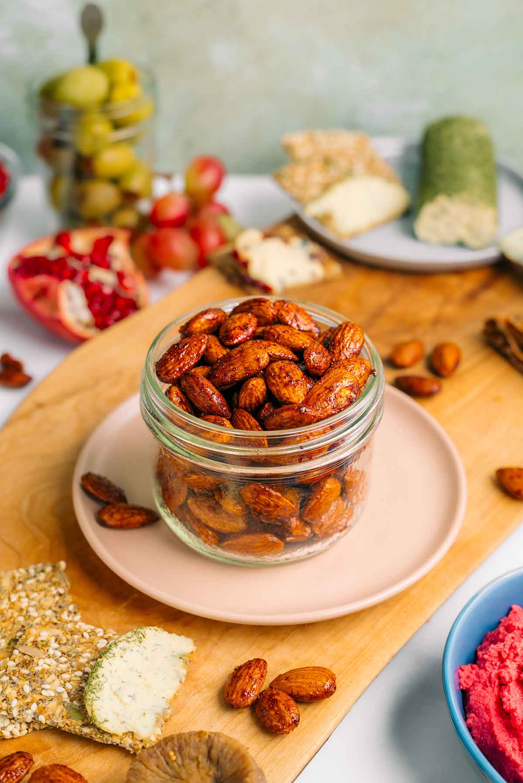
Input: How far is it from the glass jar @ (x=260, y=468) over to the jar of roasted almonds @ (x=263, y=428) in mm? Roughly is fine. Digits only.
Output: 17
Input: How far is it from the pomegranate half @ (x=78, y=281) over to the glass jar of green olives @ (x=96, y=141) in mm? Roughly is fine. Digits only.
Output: 97
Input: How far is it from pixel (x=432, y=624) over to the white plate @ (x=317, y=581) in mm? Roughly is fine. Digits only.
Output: 56
